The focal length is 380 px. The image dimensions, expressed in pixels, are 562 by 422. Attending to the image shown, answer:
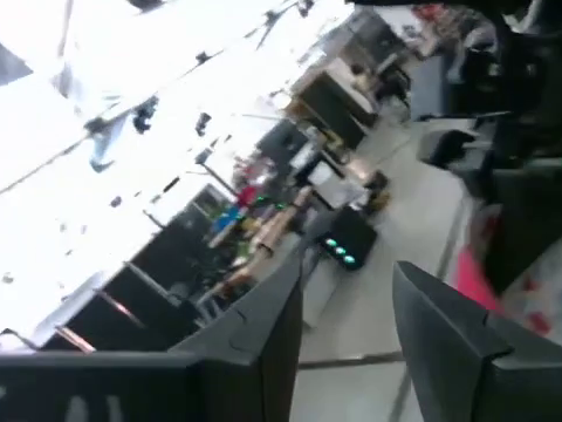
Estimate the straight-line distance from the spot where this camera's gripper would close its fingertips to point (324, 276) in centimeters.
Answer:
394.3

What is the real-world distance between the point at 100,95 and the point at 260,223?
2.170m

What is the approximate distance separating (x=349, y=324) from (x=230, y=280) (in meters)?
1.287

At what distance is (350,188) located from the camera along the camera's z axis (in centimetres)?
467.2

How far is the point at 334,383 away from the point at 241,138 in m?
3.049

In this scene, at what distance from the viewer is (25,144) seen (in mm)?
4006

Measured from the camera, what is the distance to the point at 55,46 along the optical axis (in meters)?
3.946

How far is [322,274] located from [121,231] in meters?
2.175

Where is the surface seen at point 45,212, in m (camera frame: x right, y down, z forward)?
(-2.369, 0.020, 4.072)

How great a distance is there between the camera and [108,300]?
3.998 meters

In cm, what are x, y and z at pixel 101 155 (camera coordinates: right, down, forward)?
(-192.9, -60.1, 431.3)

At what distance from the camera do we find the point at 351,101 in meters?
5.059

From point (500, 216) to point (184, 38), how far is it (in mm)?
4839

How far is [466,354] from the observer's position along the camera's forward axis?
62 mm

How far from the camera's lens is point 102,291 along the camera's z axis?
157.76 inches

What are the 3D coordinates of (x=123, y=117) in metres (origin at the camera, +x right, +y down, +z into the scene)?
(-1.725, -1.028, 4.385)

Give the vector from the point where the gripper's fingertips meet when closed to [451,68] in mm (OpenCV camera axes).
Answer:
(61, -89, 67)

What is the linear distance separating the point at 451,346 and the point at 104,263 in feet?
14.550

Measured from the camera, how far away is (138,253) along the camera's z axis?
4148 mm

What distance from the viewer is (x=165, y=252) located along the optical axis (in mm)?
4193

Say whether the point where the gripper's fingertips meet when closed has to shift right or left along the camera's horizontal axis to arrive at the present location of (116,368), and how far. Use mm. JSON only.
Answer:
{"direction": "left", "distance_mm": 36}

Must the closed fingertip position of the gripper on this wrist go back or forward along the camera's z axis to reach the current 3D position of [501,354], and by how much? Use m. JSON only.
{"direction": "back", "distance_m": 0.052}
